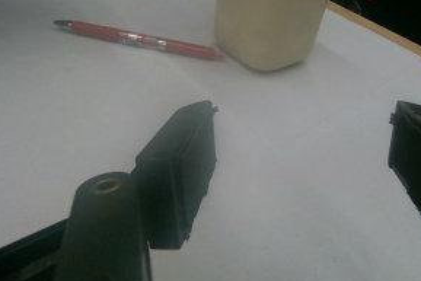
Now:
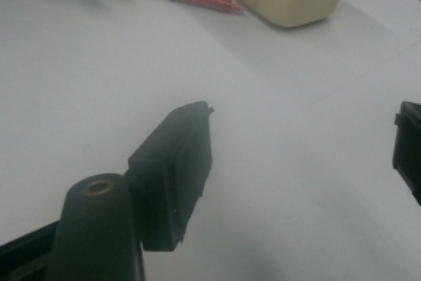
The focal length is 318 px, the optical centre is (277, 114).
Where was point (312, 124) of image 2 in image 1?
[288, 160]
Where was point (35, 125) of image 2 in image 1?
[30, 171]
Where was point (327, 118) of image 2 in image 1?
[302, 154]
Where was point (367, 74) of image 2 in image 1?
[341, 111]
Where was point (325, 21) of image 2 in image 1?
[302, 63]
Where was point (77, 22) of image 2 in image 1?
[72, 74]
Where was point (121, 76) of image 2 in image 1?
[111, 122]
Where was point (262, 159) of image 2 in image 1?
[241, 194]
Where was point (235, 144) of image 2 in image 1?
[216, 181]
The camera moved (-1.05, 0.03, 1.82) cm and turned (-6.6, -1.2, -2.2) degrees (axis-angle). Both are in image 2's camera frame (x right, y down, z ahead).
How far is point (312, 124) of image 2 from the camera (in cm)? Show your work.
Same point in image 1: (288, 160)
Lens distortion: small
Corrected for the turn = (288, 160) rotated by (6.6, 1.2, 2.2) degrees = (293, 124)
Parallax in x = 293 - 312 = -19 px
Pixels from centre = 293 - 277 = 16 px
Depth = (focal length × move right - pixels from centre × move ahead) / parallax = (318 × (-1.05) - 16 × 1.82) / (-19) = (-333.9 - 29.12) / (-19) = -363.02 / (-19) = 19.1 cm
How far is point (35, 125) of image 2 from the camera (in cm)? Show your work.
Same point in image 1: (30, 171)
Lens distortion: small
Corrected for the turn = (30, 171) rotated by (6.6, 1.2, 2.2) degrees = (42, 124)
Parallax in x = 42 - 35 = 7 px, too small to triangulate
Depth ≈ 15.1 cm
